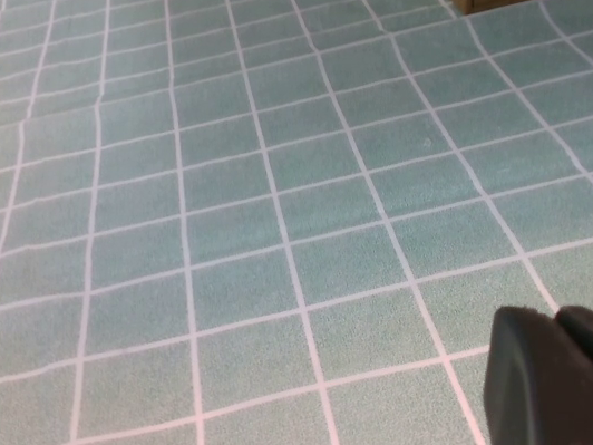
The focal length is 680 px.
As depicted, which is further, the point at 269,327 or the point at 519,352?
the point at 269,327

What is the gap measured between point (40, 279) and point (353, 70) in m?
0.23

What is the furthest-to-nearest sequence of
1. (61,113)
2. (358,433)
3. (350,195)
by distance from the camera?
(61,113)
(350,195)
(358,433)

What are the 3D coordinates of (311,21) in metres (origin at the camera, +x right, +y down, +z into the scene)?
(0.011, -0.148, 0.498)

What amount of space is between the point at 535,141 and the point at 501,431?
274 millimetres

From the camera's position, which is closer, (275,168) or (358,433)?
(358,433)

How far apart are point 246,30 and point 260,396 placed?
12.47 inches

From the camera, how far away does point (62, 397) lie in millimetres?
289

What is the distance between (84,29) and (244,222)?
0.30 metres

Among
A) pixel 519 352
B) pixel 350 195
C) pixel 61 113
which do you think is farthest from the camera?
pixel 61 113

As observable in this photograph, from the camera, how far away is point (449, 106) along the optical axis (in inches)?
15.39

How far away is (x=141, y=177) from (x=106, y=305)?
96 mm

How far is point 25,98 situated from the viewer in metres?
0.49

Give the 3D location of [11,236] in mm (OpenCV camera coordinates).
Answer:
(-157, 8, 375)

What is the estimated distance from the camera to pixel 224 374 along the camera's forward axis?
0.28m

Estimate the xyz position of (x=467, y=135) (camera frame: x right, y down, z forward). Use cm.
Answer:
(9.3, -4.7, 36.9)

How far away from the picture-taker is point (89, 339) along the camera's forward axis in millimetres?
310

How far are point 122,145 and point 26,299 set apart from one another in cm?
12.4

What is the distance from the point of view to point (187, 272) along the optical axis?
1.084ft

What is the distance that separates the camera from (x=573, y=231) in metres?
0.31

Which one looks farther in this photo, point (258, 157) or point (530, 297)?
point (258, 157)

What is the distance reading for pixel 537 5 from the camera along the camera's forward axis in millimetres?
455

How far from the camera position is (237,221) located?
0.35 metres
